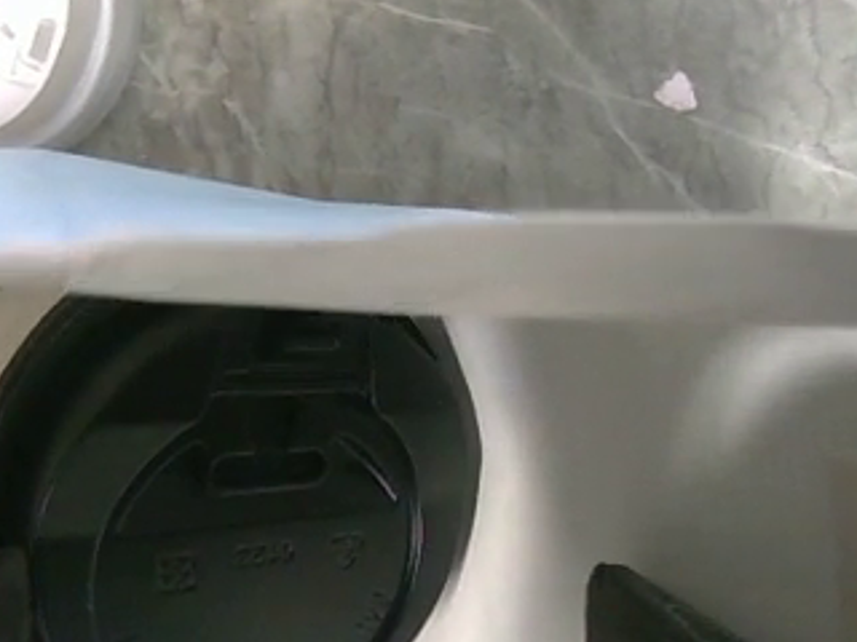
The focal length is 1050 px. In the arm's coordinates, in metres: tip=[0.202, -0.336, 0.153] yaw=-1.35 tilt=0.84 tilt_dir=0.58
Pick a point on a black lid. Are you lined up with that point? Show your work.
Black lid: pixel (234, 488)
Where the gripper would land if lowered vertically: (352, 562)
Error right in the image ≈ -0.012 m
Error up in the image ≈ 0.013 m
Image right, in the arm's axes = (cos(yaw), sin(yaw)) = (cos(-1.35), sin(-1.35)) = (0.219, -0.976)
Image up, in the arm's axes = (-sin(yaw), cos(yaw)) = (0.976, 0.219)
Move = error right · image right + error up · image up = -0.012 · (0.219, -0.976) + 0.013 · (0.976, 0.219) = (0.010, 0.015) m
New position = tip + move = (0.202, -0.336) + (0.010, 0.015) = (0.212, -0.321) m
Distance to move = √(0.010² + 0.015²) = 0.018 m
Lined up (within 0.02 m)? 0.018 < 0.02, so yes
